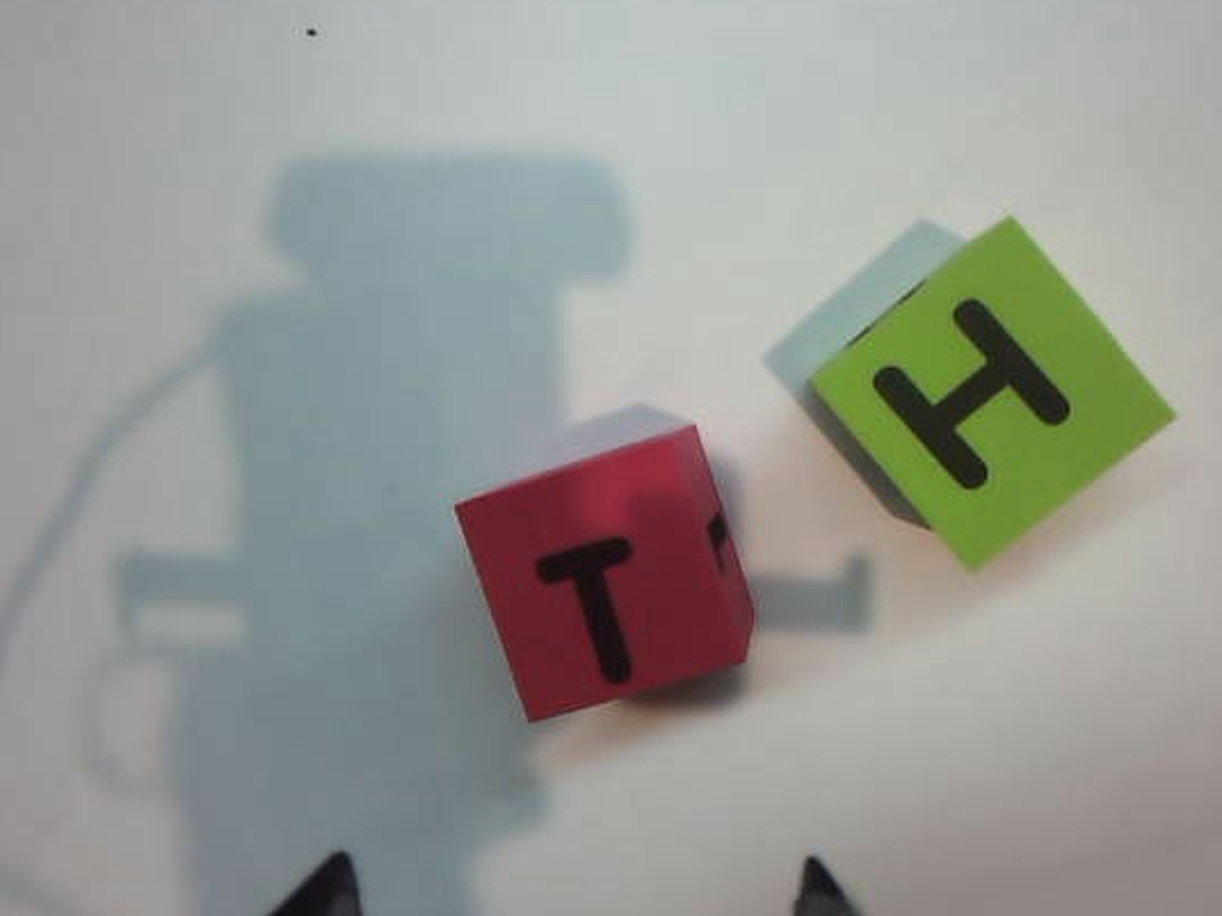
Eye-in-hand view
How far does the camera sit from the lime-green block?

205 mm

Planning a pinch grasp on the lime-green block: how wide is it?

49 mm

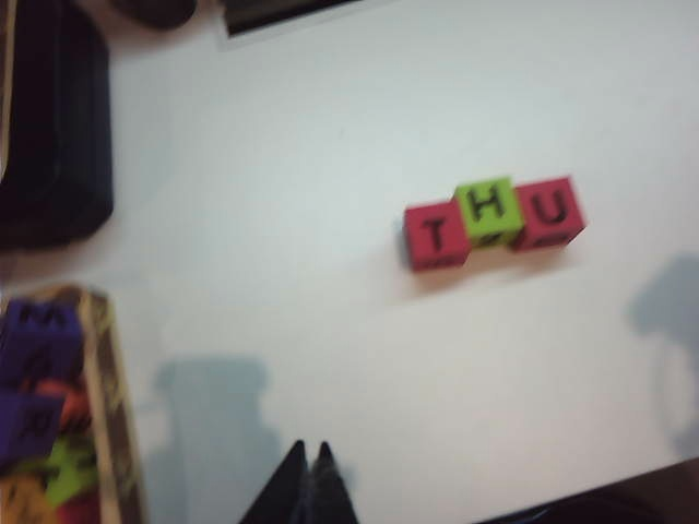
How far does the camera sit from the lime-green block at (488, 202)?

442 mm

